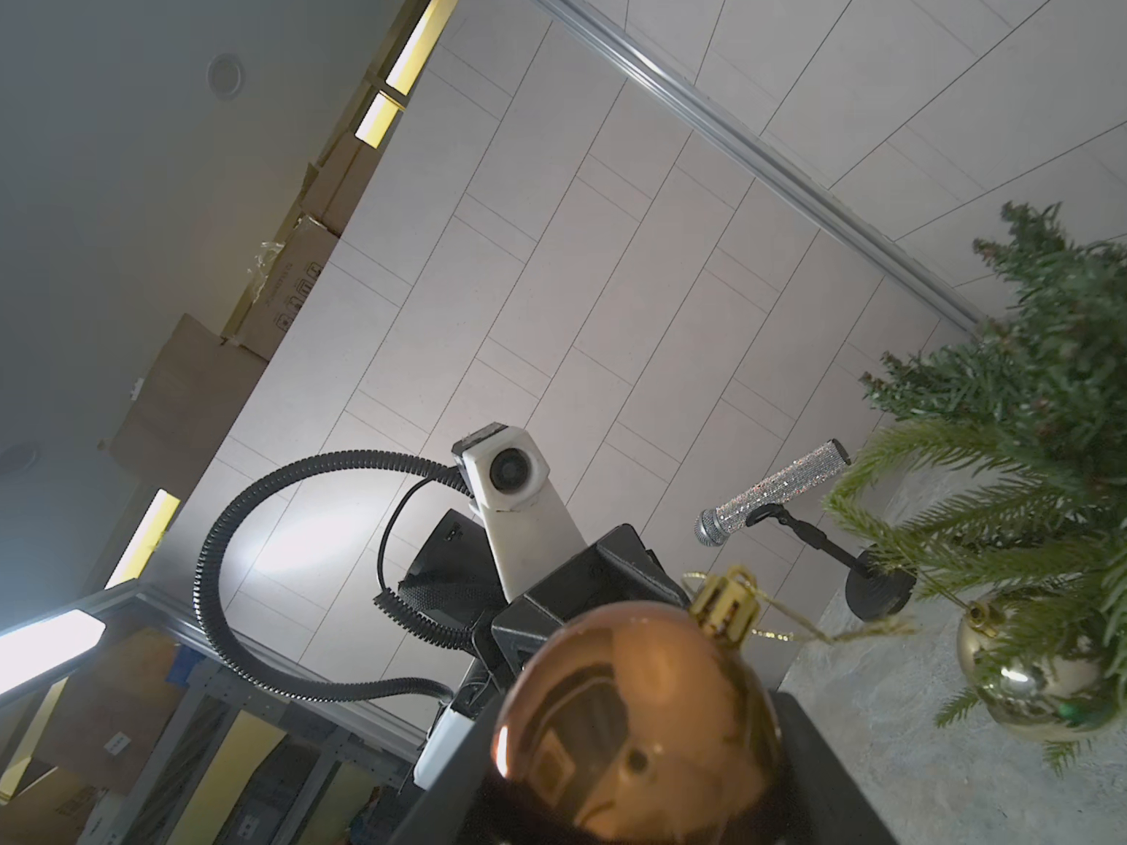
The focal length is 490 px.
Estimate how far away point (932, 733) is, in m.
0.53
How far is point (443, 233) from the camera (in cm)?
75.2
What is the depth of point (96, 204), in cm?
117.2
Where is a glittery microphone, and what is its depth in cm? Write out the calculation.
Pixel: (727, 518)
Edge pixels: (697, 536), (846, 452)
Span in pixels = √((846 - 697)² + (536 - 452)²) = 171 px
True span ≈ 22.7 cm
Depth = focal length · true span / span in pixels = 490 · 22.7 / 171 = 65.0 cm
